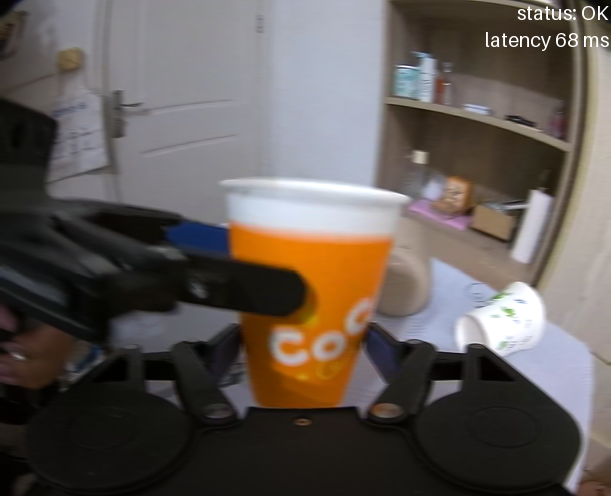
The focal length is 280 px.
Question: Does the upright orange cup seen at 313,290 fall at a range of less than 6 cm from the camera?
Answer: nope

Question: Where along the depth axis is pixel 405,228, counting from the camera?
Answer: From where the picture was taken, pixel 405,228 is about 31.0 cm away.

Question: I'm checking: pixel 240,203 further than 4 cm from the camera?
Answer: yep

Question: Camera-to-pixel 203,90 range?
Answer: Along the camera's viewing axis, pixel 203,90 is 107.2 cm out.

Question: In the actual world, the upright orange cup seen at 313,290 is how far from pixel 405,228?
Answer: The distance of the upright orange cup seen at 313,290 from pixel 405,228 is about 24.0 cm.

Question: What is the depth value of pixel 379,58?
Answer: From the viewpoint of this photo, pixel 379,58 is 87.2 cm away.

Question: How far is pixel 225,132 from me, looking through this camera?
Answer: Pixel 225,132 appears at a camera distance of 126.0 cm.

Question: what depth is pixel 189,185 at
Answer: Measured from the camera, pixel 189,185 is 126.3 cm away.

